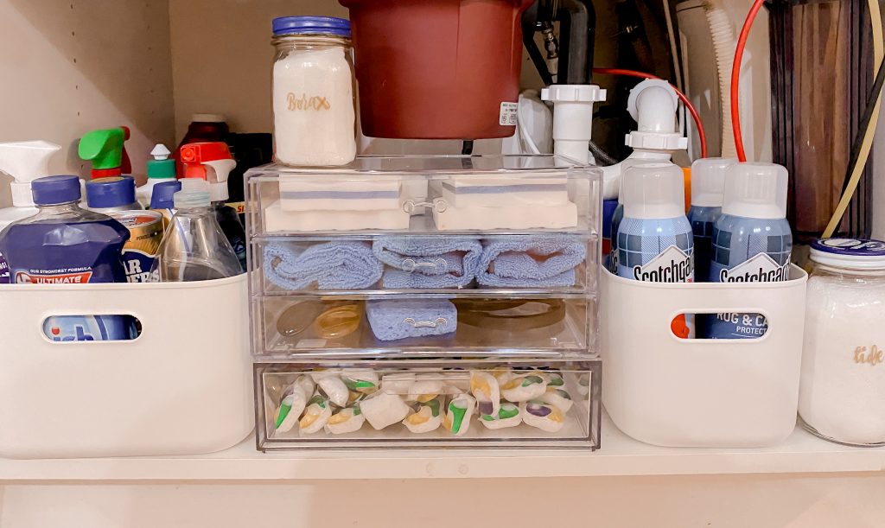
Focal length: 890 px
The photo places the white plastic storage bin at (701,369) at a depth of 0.781 meters.
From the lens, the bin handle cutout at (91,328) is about 0.775 meters away.
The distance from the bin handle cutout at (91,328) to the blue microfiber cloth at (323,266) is 0.208 meters.
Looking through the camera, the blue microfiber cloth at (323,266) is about 0.785 meters away.
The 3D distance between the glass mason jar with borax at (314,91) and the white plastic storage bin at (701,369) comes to 0.419 meters.
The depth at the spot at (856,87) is 0.869 meters.
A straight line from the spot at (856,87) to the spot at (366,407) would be 0.566 meters long.
